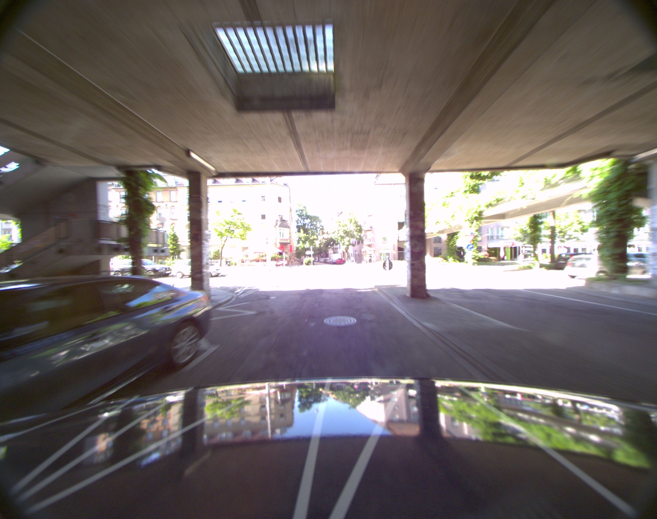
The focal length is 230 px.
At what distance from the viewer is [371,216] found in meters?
44.6

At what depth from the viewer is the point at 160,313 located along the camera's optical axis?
3.28 m

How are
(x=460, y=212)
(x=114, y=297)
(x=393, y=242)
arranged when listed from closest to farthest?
(x=114, y=297), (x=460, y=212), (x=393, y=242)

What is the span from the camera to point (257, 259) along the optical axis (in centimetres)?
3900

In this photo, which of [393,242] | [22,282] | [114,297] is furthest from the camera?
[393,242]

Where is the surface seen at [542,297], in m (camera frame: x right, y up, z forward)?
(8.33, -1.39, 9.02)

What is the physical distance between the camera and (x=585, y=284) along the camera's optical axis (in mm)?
9959

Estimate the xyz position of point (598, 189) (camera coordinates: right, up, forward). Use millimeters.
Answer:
(11262, 3020, 9674)

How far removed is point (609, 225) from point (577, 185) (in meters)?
3.53

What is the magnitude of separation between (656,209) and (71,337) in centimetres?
1477

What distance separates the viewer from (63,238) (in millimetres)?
8483

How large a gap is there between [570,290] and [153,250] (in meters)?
18.9

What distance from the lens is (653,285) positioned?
784cm

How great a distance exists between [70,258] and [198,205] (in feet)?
17.2

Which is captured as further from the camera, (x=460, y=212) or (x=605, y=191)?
(x=460, y=212)

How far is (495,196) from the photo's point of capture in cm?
1607

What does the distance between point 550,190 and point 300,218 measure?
52881 mm

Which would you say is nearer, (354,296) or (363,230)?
(354,296)

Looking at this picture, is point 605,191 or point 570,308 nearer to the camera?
point 570,308

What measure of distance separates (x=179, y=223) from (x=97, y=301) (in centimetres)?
5109

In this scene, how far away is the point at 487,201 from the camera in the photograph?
1717 centimetres

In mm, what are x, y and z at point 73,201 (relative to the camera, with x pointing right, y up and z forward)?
(-10922, 2596, 9816)

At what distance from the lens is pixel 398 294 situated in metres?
9.37
